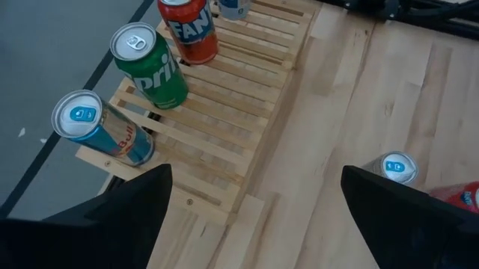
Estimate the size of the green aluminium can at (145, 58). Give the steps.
Physical size ≈ 12.3 cm
Edge pixels: (119, 29), (183, 100)
Apparent size = √((183 - 119)² + (100 - 29)²) = 96 px
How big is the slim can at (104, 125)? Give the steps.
Physical size ≈ 12.9 cm
Edge pixels: (56, 105), (154, 147)
Apparent size = √((154 - 56)² + (147 - 105)²) = 107 px
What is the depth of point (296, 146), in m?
0.520
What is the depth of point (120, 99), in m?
0.393
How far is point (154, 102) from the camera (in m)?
0.347
